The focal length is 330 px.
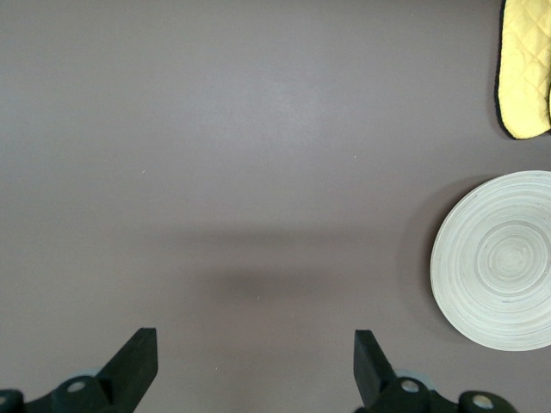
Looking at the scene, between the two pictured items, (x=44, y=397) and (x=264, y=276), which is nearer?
(x=44, y=397)

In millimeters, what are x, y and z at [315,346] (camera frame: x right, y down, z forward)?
(65, 237, 578)

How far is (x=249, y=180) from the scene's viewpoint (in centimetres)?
53.1

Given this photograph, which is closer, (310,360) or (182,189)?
(182,189)

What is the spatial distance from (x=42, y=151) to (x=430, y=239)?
0.643 metres

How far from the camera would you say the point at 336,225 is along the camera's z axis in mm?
544

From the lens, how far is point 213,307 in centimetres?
56.4

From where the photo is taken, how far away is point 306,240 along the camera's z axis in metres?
0.547

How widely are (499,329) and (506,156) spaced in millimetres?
292

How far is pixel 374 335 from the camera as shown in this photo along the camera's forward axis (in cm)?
57.7

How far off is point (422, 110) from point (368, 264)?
26.1 cm

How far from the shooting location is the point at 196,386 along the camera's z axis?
58.7 centimetres

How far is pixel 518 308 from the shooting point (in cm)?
56.2

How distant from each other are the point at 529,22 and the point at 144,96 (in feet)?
1.917

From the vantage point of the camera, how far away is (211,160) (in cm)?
52.6

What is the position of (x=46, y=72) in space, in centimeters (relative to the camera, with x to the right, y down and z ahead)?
(-35.3, -20.9, 50.3)

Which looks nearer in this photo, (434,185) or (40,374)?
(434,185)

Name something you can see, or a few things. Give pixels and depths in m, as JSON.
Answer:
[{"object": "plate", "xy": [504, 262], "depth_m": 0.552}, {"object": "mitt", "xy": [525, 70], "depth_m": 0.498}]
